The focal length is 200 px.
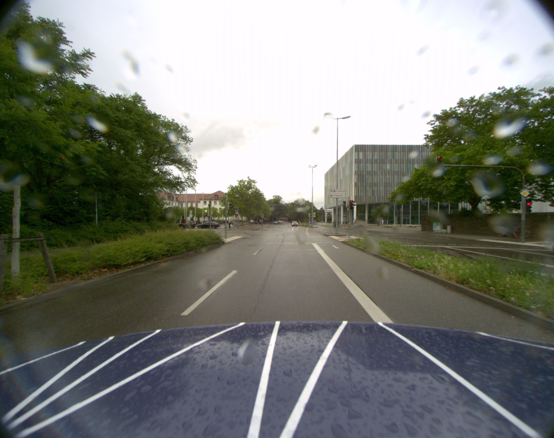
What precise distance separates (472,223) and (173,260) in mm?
30233

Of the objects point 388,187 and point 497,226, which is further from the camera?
point 388,187

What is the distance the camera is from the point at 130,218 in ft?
50.0

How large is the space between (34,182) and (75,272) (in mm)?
14228

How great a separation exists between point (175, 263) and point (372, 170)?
7368cm

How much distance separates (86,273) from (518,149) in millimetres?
29285

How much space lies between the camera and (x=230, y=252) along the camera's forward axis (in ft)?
35.6

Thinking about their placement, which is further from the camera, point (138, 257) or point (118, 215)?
point (118, 215)

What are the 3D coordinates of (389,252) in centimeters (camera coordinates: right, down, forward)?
(484, 143, 846)

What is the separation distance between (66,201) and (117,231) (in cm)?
349

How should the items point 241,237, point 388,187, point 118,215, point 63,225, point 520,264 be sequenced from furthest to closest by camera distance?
point 388,187
point 241,237
point 118,215
point 63,225
point 520,264

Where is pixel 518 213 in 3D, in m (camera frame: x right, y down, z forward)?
(18.74, -0.38, 15.28)

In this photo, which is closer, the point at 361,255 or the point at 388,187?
the point at 361,255

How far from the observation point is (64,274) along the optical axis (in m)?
5.05

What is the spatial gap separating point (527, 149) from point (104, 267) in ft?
101

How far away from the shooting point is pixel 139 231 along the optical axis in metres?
14.8

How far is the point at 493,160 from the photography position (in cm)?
1660

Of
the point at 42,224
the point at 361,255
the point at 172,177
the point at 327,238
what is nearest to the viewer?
the point at 361,255

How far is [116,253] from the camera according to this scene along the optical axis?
648 cm

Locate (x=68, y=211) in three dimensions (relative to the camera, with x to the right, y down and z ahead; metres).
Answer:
(-11.98, -0.41, 11.52)

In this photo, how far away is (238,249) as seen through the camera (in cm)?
1187

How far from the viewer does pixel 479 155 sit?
59.7ft

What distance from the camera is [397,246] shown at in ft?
33.6
